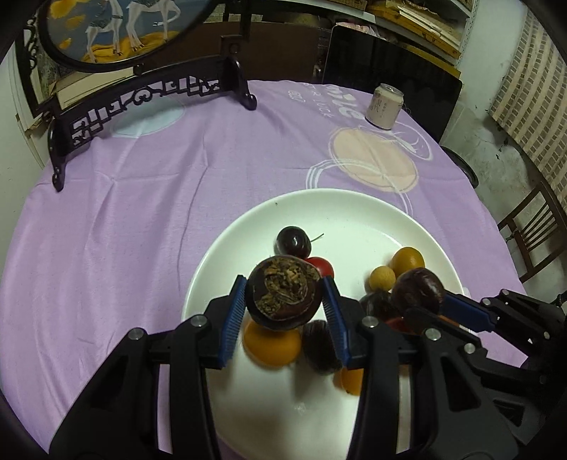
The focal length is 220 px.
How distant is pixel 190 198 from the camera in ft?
0.708

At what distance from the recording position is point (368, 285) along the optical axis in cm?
18.6

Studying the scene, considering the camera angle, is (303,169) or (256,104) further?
(256,104)

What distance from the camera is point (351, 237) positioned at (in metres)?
0.209

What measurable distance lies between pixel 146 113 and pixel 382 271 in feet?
1.439

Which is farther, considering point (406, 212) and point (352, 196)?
point (406, 212)

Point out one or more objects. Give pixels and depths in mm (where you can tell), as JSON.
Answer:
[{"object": "white plate", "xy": [220, 269], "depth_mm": 154}, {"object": "wrinkled dark passion fruit", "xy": [284, 296], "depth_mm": 103}, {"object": "wooden chair", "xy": [532, 226]}, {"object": "dark cherry", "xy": [291, 241], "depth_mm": 171}, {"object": "pale drink can", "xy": [385, 105], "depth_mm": 354}, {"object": "black carved stand", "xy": [140, 99], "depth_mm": 271}]

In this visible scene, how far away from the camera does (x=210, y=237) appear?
195 millimetres

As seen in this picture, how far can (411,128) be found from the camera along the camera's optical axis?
0.423 metres

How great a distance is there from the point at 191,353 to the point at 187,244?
0.466 feet

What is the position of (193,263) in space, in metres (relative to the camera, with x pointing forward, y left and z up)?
(0.177, 0.079, -0.034)

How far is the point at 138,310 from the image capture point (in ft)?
0.468

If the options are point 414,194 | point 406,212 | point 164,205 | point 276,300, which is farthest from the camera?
point 414,194

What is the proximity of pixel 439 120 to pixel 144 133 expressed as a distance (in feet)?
5.294

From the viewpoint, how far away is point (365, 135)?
0.356 meters

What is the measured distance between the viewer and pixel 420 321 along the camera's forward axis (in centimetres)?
9.7

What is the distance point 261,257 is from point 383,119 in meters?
0.386

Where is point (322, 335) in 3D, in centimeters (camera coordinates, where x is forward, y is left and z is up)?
(12.5, -2.5, -7.1)
